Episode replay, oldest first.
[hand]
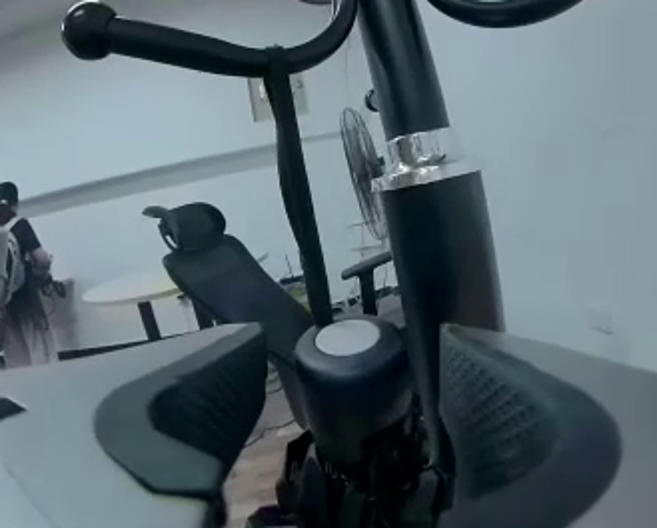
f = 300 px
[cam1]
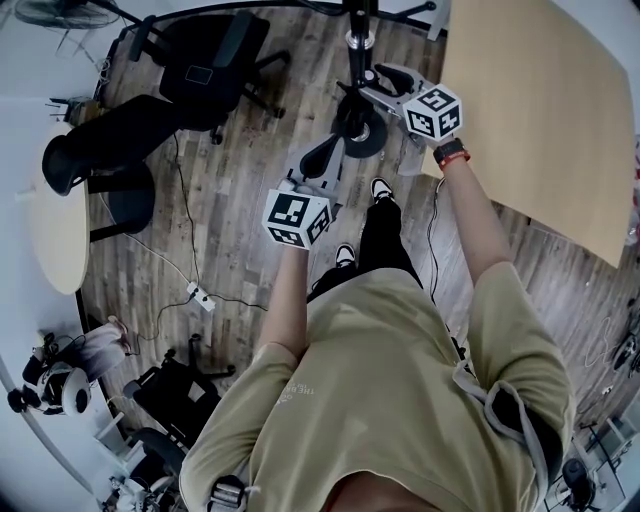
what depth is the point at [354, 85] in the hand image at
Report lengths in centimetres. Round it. 230 cm
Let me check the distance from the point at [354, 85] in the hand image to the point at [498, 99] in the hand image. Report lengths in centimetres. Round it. 169 cm
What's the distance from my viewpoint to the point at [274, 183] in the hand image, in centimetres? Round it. 250 cm
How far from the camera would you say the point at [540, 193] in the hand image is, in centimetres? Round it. 94 cm
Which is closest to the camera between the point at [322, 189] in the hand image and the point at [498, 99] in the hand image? the point at [498, 99] in the hand image
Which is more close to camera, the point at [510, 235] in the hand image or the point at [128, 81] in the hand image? the point at [510, 235] in the hand image
